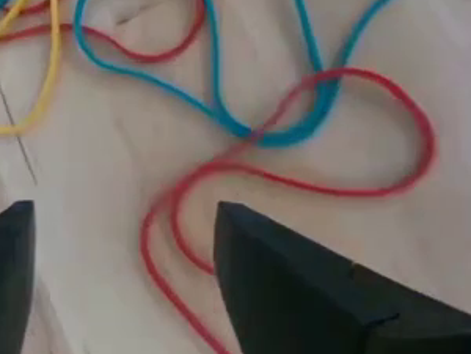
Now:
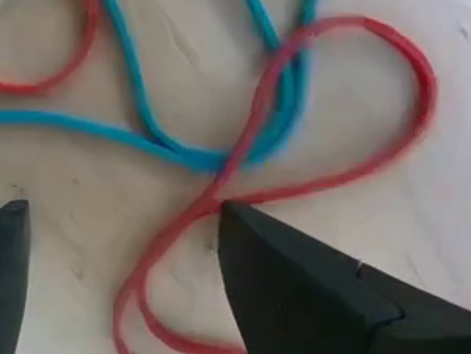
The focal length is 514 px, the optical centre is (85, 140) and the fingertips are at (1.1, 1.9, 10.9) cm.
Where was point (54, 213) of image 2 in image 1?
[137, 142]
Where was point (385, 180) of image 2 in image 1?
[383, 200]
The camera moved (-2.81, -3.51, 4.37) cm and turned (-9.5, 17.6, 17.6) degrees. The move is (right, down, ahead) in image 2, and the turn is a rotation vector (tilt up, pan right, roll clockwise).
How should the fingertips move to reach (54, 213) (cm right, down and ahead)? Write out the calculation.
In image 1: (137, 142)
Lens distortion: small
Corrected for the turn = (137, 142) rotated by (9.5, -17.6, -17.6) degrees = (-36, 64)
Disparity in y = 64 - 213 = -149 px
Pixels from centre = 64 - 140 = -76 px
Depth = (focal length × move down - pixels from centre × move ahead) / disparity = (514 × (-3.51) - (-76) × 4.37) / (-149) = (-1804.14 - (-332.12)) / (-149) = -1472.02 / (-149) = 9.9 cm
Right of the camera = (x - centre x) × depth / focal length = (54 - 85) × 9.9 / 514 = -0.6 cm
Down from the camera = (y - centre y) × depth / focal length = (213 - 140) × 9.9 / 514 = 1.4 cm
Offset = (right, down, depth) - fingertips = (-0.6, 1.4, 9.9) - (1.1, 1.9, 10.9) = (-1.7, -0.5, -1.0) cm
Between the fingers? yes
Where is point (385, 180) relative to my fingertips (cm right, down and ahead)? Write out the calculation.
In image 1: (383, 200)
Lens distortion: small
Corrected for the turn = (383, 200) rotated by (9.5, -17.6, -17.6) degrees = (193, 53)
Disparity in x = 193 - 385 = -192 px
Pixels from centre = 193 - 85 = 108 px
Depth = (focal length × move right - pixels from centre × move ahead) / disparity = (514 × (-2.81) - 108 × 4.37) / (-192) = (-1444.34 - 471.96) / (-192) = -1916.3 / (-192) = 10.0 cm
Right of the camera = (x - centre x) × depth / focal length = (385 - 85) × 10.0 / 514 = 5.8 cm
Down from the camera = (y - centre y) × depth / focal length = (180 - 140) × 10.0 / 514 = 0.8 cm
Offset = (right, down, depth) - fingertips = (5.8, 0.8, 10.0) - (1.1, 1.9, 10.9) = (4.7, -1.1, -0.9) cm
Between the fingers? maybe
